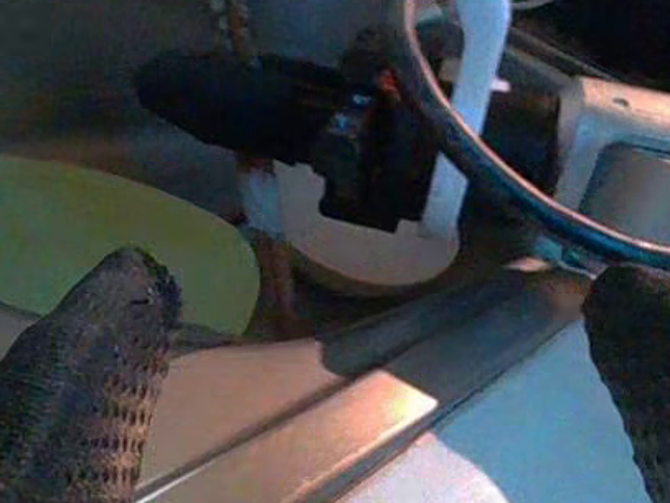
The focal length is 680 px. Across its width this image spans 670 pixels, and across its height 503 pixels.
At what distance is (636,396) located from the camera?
89 mm

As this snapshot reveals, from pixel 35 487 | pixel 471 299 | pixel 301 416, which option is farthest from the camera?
pixel 471 299

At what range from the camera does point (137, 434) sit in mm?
85

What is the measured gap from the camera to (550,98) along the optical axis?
20.8 centimetres

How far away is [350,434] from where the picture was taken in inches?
6.22

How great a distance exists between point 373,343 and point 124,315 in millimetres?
111

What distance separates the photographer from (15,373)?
0.07m

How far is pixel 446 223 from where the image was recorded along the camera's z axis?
213 mm

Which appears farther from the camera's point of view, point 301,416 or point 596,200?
point 596,200

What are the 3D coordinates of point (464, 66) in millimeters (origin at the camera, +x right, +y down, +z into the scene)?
(34, -49, 176)

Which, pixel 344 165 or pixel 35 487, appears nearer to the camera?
pixel 35 487

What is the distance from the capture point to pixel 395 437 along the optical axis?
0.538ft

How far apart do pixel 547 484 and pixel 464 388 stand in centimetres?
3.1

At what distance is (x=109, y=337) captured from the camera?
76mm

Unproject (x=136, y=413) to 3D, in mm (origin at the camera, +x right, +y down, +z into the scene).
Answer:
(-25, 20, 84)

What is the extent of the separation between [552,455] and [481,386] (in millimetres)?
26

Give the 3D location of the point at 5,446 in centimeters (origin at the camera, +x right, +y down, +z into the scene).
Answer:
(-3.0, 1.8, 6.0)

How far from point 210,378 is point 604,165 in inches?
5.28

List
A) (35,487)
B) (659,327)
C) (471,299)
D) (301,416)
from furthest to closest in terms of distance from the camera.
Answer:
(471,299), (301,416), (659,327), (35,487)

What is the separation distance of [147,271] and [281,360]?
0.269ft

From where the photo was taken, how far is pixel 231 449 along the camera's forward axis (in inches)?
5.74

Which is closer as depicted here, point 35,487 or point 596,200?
point 35,487

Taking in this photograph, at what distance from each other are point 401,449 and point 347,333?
3.5cm
